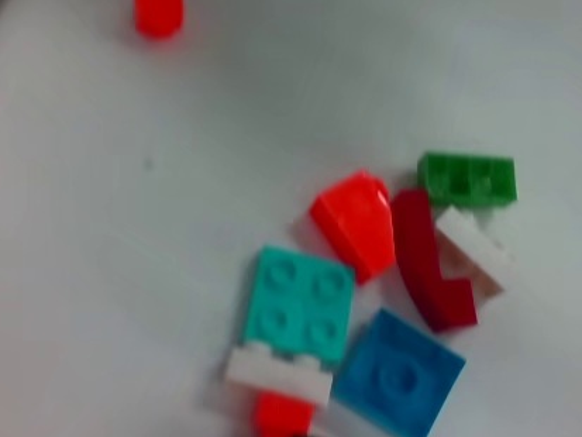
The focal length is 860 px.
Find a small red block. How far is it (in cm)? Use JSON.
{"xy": [157, 2], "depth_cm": 28.4}
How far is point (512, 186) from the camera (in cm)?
28.7
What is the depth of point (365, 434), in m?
0.27
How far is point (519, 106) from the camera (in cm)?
31.2
